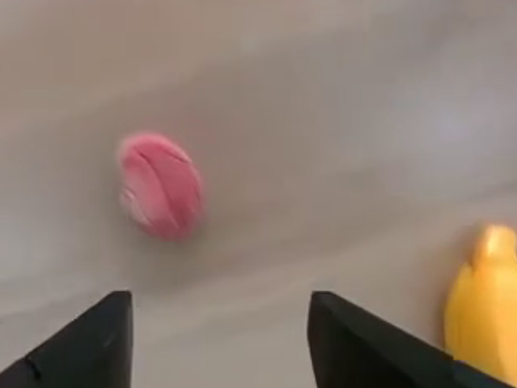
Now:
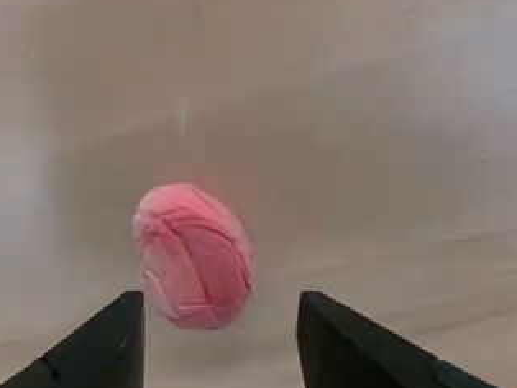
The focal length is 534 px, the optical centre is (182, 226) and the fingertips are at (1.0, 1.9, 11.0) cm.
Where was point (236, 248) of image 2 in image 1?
[190, 169]
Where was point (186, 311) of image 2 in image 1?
[155, 220]
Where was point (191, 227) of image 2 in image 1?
[158, 155]
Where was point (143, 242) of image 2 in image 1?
[124, 165]
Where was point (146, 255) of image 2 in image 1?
[126, 178]
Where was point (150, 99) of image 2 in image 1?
[124, 76]
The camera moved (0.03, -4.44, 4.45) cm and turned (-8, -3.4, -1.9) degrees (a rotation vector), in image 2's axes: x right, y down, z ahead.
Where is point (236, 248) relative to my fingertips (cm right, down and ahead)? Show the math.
In image 1: (190, 169)
Lens distortion: small
With the camera's turn undone = (190, 169) rotated by (8, 3.4, 1.9) degrees = (226, 93)
Parallax in y = 93 - 248 = -155 px
Pixels from centre = 93 - 226 = -133 px
Depth = (focal length * move down - pixels from centre * move ahead) / parallax = (534 * (-4.44) - (-133) * 4.45) / (-155) = (-2370.96 - (-591.85)) / (-155) = -1779.11 / (-155) = 11.5 cm
Right of the camera = (x - centre x) * depth / focal length = (236 - 182) * 11.5 / 534 = 1.2 cm
Down from the camera = (y - centre y) * depth / focal length = (248 - 226) * 11.5 / 534 = 0.5 cm
Offset = (right, down, depth) - fingertips = (1.2, 0.5, 11.5) - (1.0, 1.9, 11.0) = (0.2, -1.4, 0.5) cm
Between the fingers? maybe
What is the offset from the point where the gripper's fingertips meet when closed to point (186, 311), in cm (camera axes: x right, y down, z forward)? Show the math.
In image 1: (155, 220)
Lens distortion: small
With the camera's turn undone = (155, 220) rotated by (8, 3.4, 1.9) degrees = (188, 144)
Parallax in y = 144 - 311 = -167 px
Pixels from centre = 144 - 226 = -82 px
Depth = (focal length * move down - pixels from centre * move ahead) / parallax = (534 * (-4.44) - (-82) * 4.45) / (-167) = (-2370.96 - (-364.9)) / (-167) = -2006.06 / (-167) = 12.0 cm
Right of the camera = (x - centre x) * depth / focal length = (186 - 182) * 12.0 / 534 = 0.1 cm
Down from the camera = (y - centre y) * depth / focal length = (311 - 226) * 12.0 / 534 = 1.9 cm
Offset = (right, down, depth) - fingertips = (0.1, 1.9, 12.0) - (1.0, 1.9, 11.0) = (-0.9, 0.0, 1.0) cm
Between the fingers? maybe
